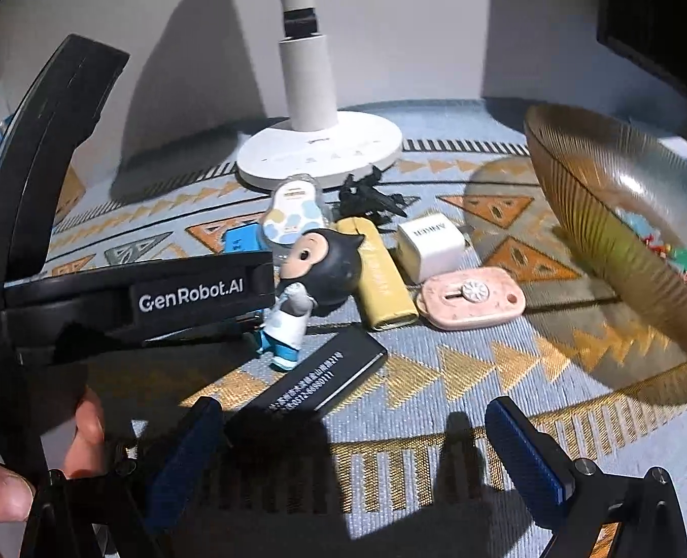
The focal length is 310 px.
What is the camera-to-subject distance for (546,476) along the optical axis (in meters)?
0.057

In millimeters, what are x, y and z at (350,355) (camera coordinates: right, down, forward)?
(3, 33, 131)

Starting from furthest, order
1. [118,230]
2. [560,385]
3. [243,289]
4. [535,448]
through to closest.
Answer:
[118,230]
[560,385]
[243,289]
[535,448]

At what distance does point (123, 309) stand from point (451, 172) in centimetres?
25.5

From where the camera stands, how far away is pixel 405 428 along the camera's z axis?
11.9cm

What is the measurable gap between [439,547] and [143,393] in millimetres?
163

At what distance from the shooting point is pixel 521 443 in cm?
7.4

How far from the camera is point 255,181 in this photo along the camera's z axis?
245 mm

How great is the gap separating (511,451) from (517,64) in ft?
1.378

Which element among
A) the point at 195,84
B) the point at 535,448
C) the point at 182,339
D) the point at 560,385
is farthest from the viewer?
the point at 195,84

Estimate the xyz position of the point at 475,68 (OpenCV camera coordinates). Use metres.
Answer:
(0.157, -0.263, 0.295)

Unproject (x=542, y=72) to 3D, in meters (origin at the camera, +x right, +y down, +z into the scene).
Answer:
(0.254, -0.280, 0.280)

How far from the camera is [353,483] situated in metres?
0.105

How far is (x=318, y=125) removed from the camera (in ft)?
0.936

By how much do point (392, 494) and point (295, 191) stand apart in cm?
18.1

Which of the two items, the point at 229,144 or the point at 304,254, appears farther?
the point at 229,144

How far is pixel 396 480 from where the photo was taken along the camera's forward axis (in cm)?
10.4

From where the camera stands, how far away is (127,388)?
0.460 ft

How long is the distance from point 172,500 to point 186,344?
10.9 centimetres

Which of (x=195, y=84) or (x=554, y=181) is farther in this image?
(x=195, y=84)

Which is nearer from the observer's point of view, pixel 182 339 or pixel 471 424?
pixel 471 424

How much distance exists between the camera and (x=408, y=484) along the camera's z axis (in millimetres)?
102

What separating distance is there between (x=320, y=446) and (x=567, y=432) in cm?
11.4
